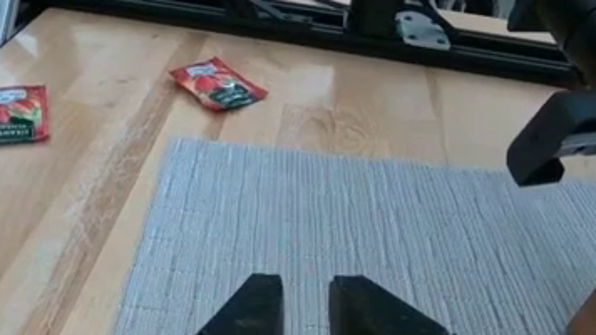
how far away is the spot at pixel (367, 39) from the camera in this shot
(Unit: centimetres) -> around 58.8 cm
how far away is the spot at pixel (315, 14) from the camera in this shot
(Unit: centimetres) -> around 61.1 cm
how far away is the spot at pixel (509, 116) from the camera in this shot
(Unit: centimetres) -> around 53.5 cm
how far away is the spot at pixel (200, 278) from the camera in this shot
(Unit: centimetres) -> around 31.7 cm
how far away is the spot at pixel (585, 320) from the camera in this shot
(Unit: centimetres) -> around 31.3 cm
